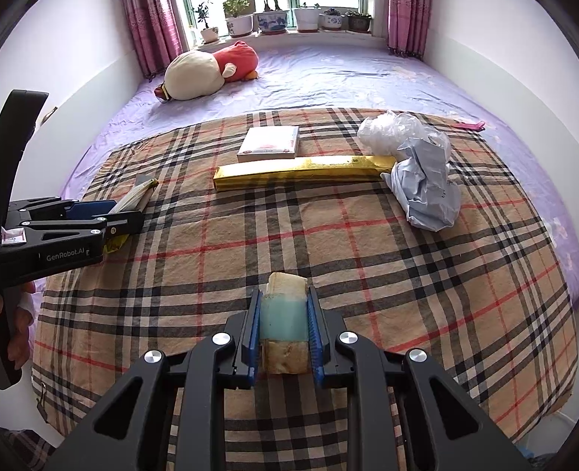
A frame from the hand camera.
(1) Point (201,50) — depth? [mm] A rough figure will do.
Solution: About 1179 mm from the camera.
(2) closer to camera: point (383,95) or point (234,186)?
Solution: Point (234,186) is in front.
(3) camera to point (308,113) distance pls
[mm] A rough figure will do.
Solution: The depth is 254 mm.
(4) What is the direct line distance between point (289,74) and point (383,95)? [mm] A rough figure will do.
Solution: They're about 483 mm apart.
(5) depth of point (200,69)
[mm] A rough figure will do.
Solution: Roughly 779 mm.
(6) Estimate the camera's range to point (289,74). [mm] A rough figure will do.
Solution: I'd say 965 mm.
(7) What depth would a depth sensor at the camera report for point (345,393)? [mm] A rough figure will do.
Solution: Approximately 96 mm.
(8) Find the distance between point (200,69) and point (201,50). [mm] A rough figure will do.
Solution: Straight line: 759 mm.
